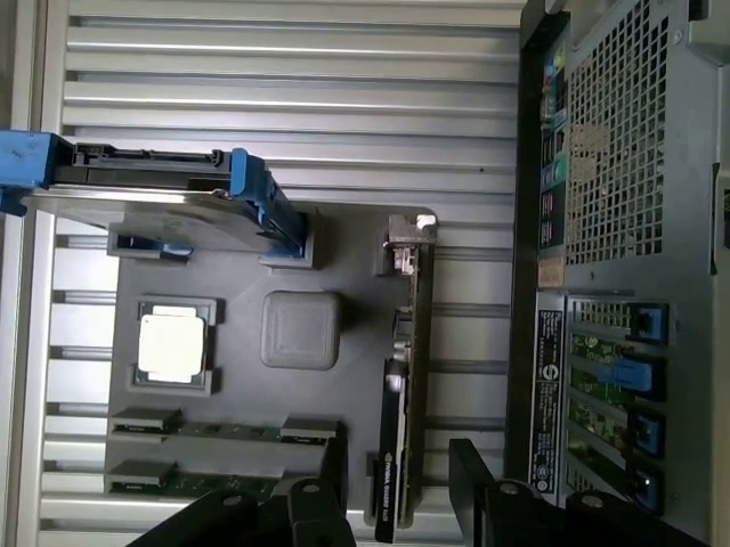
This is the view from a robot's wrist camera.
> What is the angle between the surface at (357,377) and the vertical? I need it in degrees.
~89°
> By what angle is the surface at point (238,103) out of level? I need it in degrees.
~0°
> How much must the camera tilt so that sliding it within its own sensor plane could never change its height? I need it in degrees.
~3°
